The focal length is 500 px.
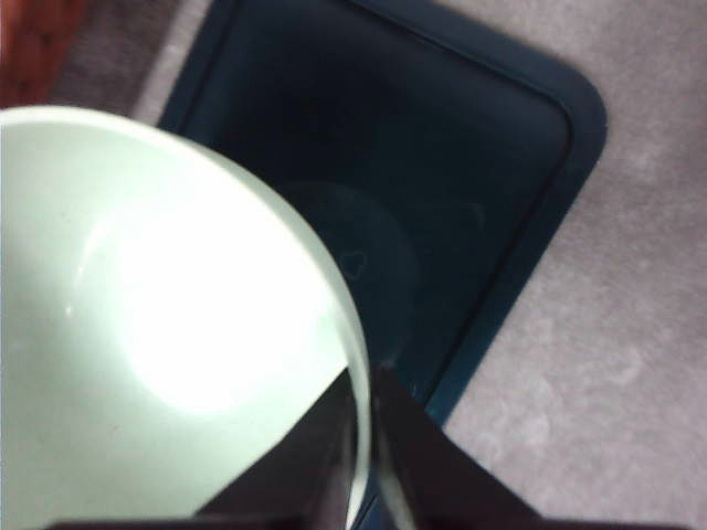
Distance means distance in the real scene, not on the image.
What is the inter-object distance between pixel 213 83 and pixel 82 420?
0.134 m

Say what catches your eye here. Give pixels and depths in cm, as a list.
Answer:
- tray [497,166]: 19.0 cm

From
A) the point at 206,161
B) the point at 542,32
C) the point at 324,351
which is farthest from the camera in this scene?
the point at 542,32

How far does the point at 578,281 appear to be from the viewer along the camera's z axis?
0.193m

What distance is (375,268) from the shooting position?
0.658 ft

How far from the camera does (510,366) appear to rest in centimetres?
19.9

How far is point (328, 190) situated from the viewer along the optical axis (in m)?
0.201

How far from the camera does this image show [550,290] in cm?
19.5

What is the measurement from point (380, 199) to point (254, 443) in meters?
0.101

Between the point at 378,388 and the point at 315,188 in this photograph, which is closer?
the point at 378,388

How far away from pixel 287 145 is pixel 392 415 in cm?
13.5

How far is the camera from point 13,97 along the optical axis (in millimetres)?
197

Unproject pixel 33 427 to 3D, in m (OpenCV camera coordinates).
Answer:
(-0.098, 0.049, 0.148)

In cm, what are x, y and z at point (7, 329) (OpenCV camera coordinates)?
(-10.3, 1.9, 14.4)

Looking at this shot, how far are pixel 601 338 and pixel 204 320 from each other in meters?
0.146

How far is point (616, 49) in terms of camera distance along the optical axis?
0.184 m

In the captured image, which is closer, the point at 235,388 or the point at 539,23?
the point at 235,388

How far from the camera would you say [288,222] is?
103mm
